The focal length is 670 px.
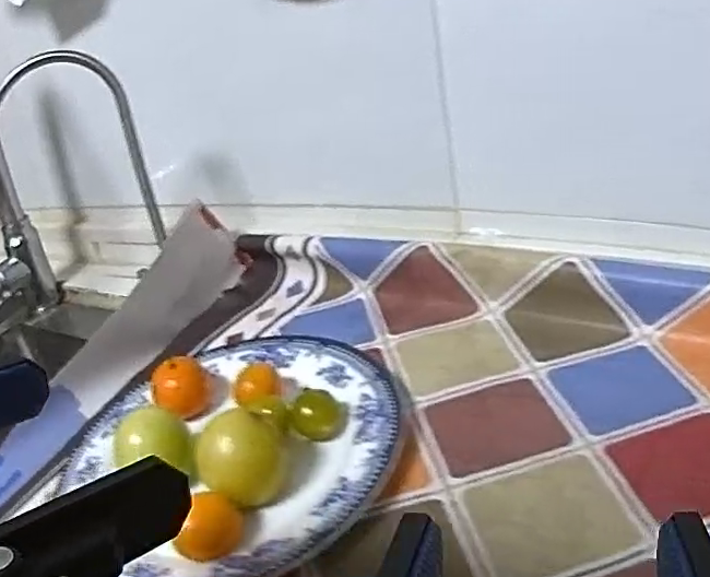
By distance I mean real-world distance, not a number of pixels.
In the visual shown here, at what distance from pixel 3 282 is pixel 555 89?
59.5 centimetres

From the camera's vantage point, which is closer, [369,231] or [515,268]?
[515,268]

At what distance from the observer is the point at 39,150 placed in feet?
2.520

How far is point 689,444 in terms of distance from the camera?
0.307 metres

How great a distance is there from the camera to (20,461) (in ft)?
1.483

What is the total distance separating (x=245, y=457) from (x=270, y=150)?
0.305 metres

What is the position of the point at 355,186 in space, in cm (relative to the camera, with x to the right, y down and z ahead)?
(-0.1, -7.9, 52.7)

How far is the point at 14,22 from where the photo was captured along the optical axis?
0.690m

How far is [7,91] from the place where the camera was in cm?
45.4

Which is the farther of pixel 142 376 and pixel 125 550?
pixel 142 376

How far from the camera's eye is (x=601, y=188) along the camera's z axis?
0.416m

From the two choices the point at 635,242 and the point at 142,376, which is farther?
the point at 142,376

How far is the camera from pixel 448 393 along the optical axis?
394 mm

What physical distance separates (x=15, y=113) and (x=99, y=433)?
54.0 cm

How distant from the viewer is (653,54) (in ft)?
1.165

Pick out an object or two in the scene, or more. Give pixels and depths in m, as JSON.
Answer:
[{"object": "blue-patterned white plate", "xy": [377, 426], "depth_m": 0.364}]

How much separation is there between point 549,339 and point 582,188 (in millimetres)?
103

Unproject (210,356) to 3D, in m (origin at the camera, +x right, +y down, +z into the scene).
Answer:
(-0.105, 0.046, 0.473)
